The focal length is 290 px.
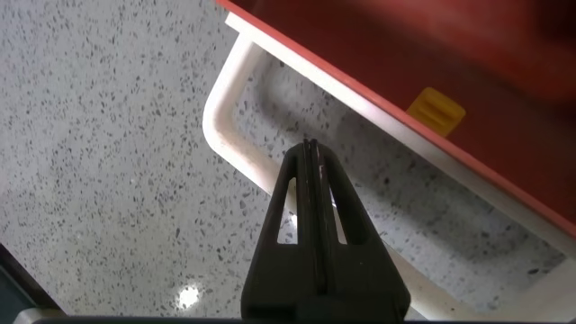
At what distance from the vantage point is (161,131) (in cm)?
18.6

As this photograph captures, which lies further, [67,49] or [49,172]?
[49,172]

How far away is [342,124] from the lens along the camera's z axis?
0.483ft

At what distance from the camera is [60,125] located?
0.216 metres

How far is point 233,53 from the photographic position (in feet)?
0.474

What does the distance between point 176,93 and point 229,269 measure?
11.5 centimetres

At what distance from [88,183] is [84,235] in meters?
0.046

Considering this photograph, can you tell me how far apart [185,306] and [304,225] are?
0.166 m

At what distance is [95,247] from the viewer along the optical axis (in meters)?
0.228

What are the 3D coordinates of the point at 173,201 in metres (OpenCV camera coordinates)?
(-0.074, 0.024, 0.193)

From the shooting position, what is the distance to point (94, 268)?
0.233 m

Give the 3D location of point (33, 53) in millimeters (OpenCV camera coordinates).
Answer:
(-184, -82, 211)

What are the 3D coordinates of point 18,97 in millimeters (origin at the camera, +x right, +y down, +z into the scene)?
(-209, -53, 226)

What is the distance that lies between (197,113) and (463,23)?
0.140 metres

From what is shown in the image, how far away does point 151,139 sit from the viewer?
18.9 centimetres

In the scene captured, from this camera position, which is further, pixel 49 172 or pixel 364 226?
pixel 49 172

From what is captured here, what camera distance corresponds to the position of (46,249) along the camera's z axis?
0.820ft

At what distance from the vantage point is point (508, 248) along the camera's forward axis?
133 millimetres

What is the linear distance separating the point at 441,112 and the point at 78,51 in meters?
0.226

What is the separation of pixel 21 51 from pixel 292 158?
0.237 m

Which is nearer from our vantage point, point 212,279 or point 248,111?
point 248,111

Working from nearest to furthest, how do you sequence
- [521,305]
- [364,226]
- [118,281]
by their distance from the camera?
[364,226] → [521,305] → [118,281]

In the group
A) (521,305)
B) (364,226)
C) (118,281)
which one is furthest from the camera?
(118,281)
